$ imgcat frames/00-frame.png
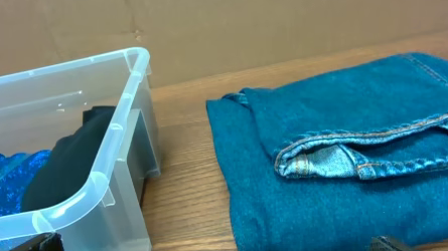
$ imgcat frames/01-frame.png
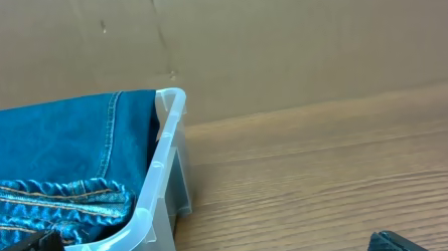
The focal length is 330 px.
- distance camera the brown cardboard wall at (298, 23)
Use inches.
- Approximately 22.5 inches.
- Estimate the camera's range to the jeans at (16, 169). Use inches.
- Approximately 12.5 inches.
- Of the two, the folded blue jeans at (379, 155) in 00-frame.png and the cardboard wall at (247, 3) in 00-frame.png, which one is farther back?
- The cardboard wall.
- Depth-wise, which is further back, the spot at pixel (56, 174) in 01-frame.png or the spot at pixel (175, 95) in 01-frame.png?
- The spot at pixel (175, 95) in 01-frame.png.
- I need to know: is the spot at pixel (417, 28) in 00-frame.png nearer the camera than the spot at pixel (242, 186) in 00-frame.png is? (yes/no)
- No.
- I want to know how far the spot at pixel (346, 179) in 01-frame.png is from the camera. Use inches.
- Approximately 15.9 inches.
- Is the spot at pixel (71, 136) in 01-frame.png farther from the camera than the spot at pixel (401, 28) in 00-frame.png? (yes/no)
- No.
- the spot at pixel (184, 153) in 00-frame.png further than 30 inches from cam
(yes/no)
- No.
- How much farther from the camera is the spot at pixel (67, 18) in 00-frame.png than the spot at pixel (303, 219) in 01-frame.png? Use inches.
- 8.0 inches.
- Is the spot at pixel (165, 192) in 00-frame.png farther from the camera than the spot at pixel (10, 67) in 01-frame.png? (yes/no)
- No.
